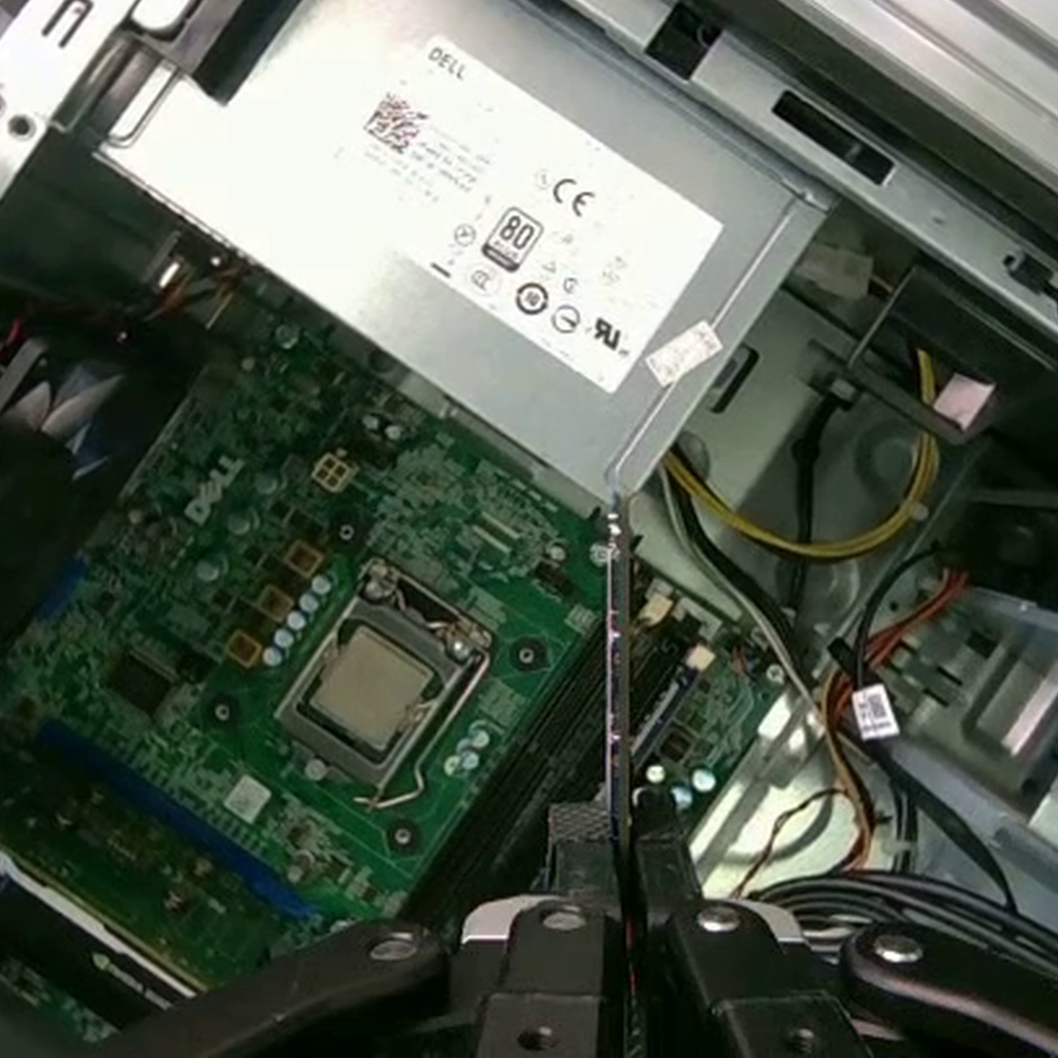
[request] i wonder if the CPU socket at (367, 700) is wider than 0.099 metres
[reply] no
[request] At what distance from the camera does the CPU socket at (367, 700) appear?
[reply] From where the picture was taken, the CPU socket at (367, 700) is about 347 millimetres away.
